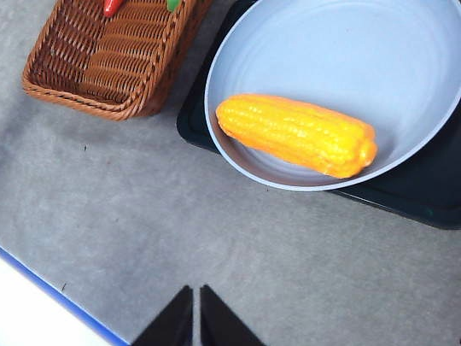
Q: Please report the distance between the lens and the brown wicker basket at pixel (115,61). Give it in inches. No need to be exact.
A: 18 inches
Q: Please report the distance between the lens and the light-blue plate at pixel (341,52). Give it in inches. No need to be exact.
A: 13 inches
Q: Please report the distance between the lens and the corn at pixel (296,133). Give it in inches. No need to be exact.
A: 11 inches
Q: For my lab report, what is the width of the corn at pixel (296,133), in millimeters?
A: 46 millimeters
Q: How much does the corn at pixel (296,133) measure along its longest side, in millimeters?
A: 132 millimeters
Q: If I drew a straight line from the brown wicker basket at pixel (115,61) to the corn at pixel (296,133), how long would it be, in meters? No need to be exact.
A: 0.27 meters
